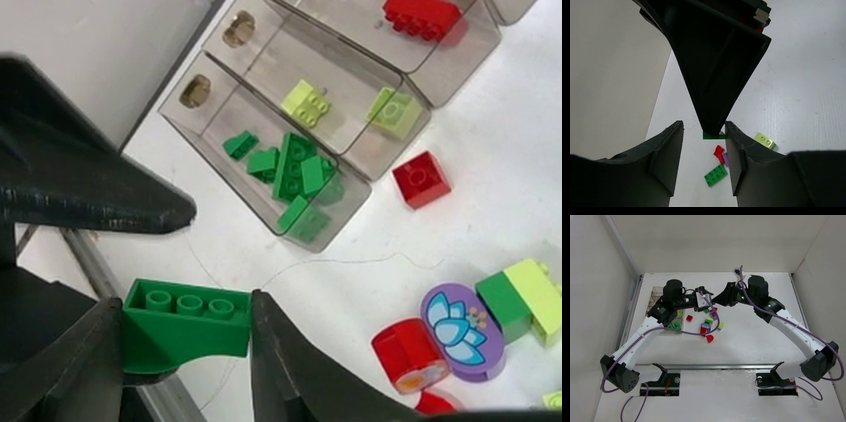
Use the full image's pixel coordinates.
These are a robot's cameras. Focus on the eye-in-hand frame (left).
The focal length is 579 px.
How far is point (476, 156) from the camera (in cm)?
43.6
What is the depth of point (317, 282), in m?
0.497
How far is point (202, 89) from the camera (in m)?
0.616
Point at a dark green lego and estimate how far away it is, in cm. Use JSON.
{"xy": [187, 323], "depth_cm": 13.9}
